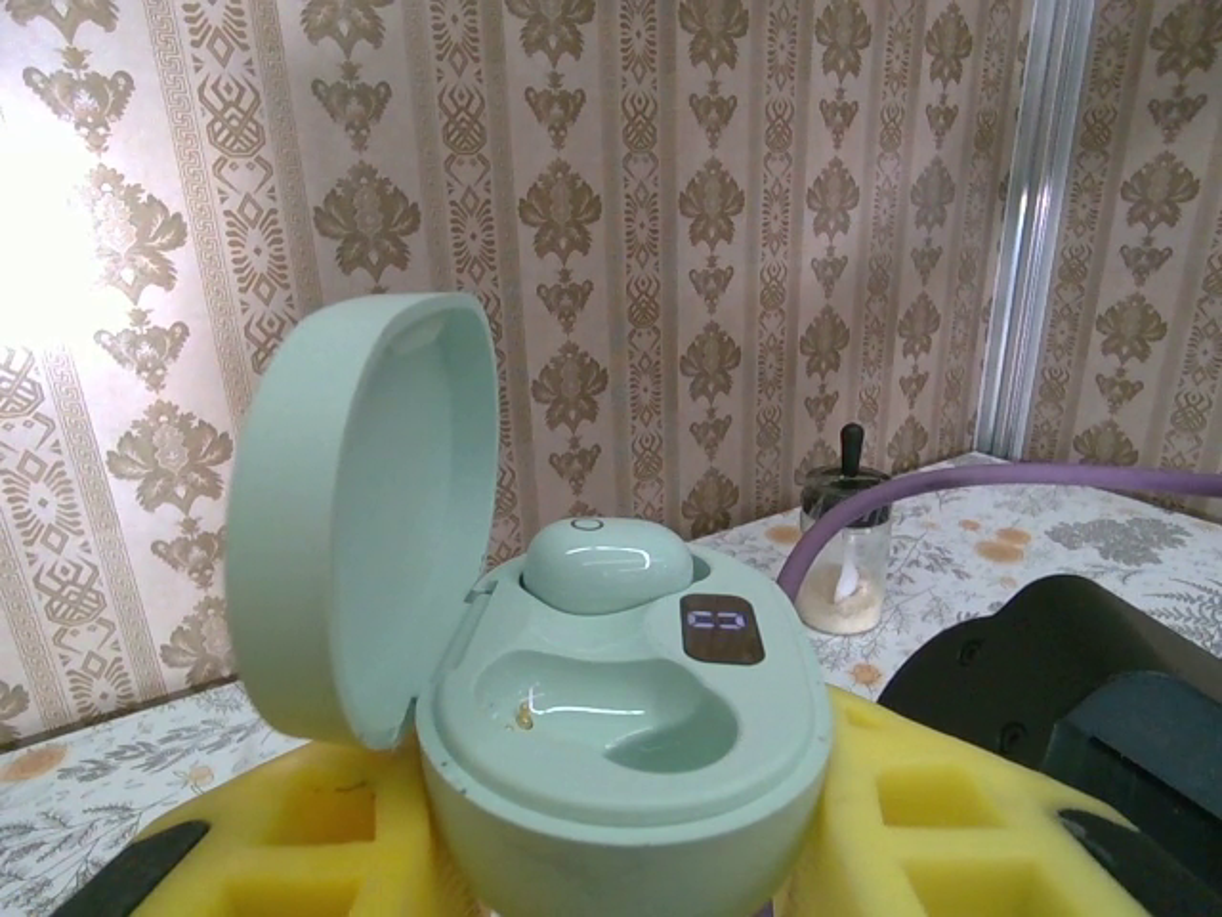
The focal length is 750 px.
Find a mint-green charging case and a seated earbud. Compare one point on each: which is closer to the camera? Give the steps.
Mint-green charging case: pixel (613, 772), depth ~ 5.8 cm
Seated earbud: pixel (587, 564), depth ~ 8.7 cm
Compare the depths: 5.8 < 8.7
Closer: mint-green charging case
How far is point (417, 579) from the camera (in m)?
0.083
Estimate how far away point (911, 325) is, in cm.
79.5
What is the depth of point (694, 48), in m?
0.574
